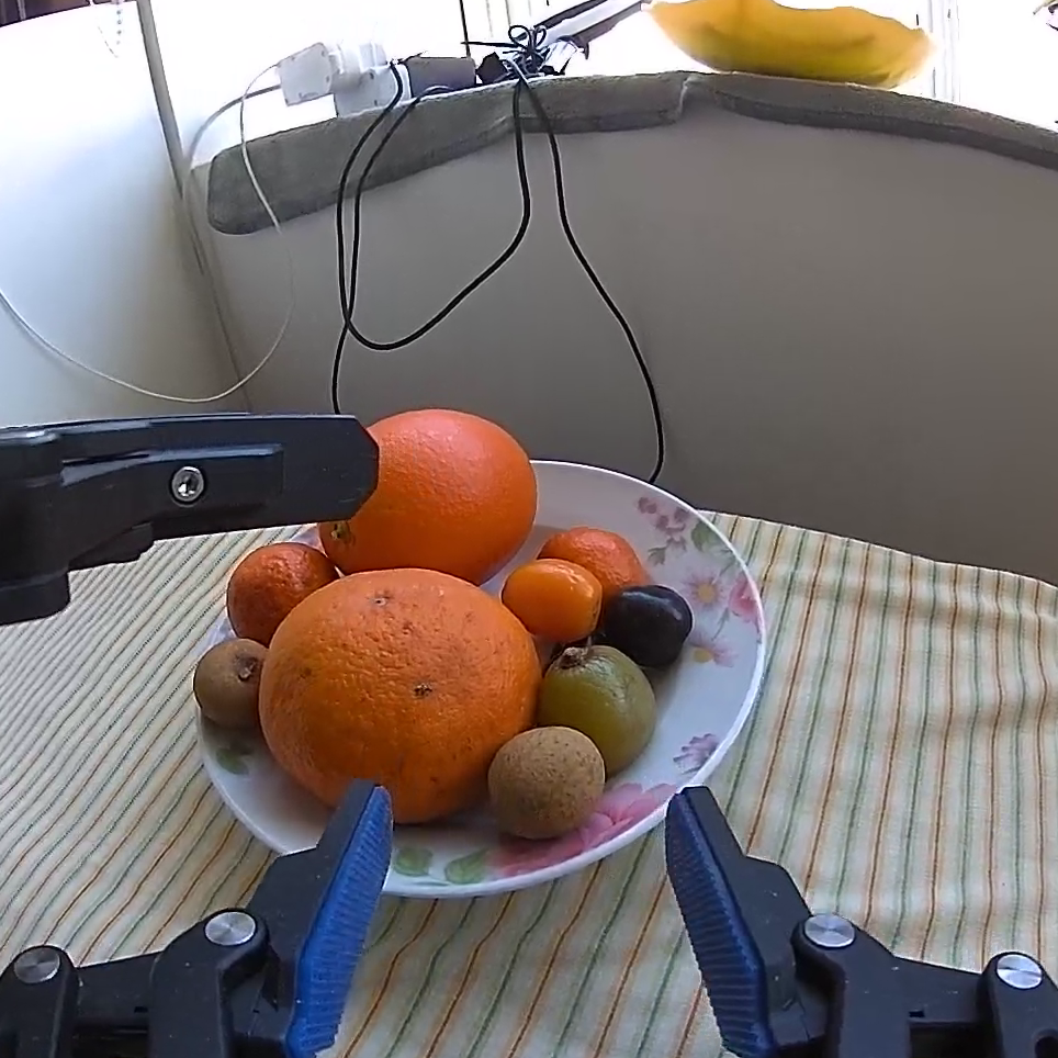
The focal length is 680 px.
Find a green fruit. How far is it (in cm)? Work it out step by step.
Location: (594, 690)
Edge pixels: (552, 666), (649, 738)
Size in pixels = sqrt((649 - 552)^2 + (738 - 666)^2) = 121 px
True size ≈ 3.1 cm
Distance from the camera = focal length * true size / size in pixels = 680 * 3.1 / 121 = 17.4 cm
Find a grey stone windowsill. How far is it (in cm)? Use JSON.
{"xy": [301, 160], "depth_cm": 40.6}
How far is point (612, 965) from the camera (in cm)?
15.2
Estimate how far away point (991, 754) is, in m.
0.175
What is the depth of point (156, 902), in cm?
17.5
